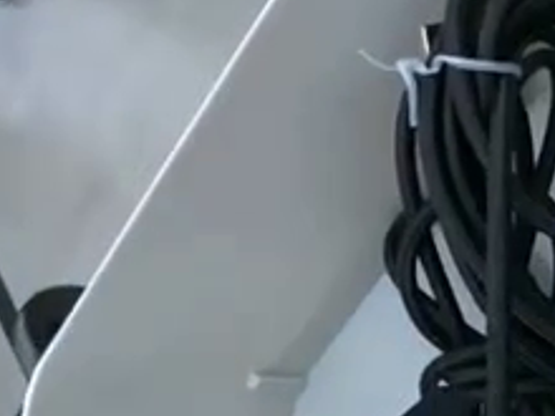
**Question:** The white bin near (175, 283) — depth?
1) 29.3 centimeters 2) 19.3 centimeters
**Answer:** 2

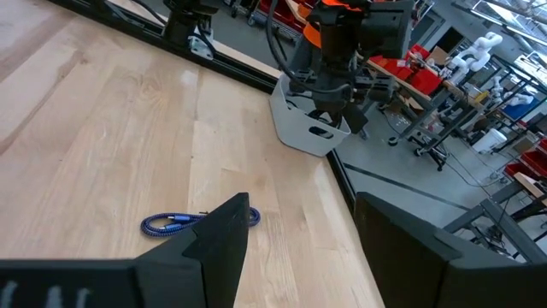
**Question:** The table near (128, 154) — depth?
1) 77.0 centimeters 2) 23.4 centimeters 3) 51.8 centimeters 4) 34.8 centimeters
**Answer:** 4

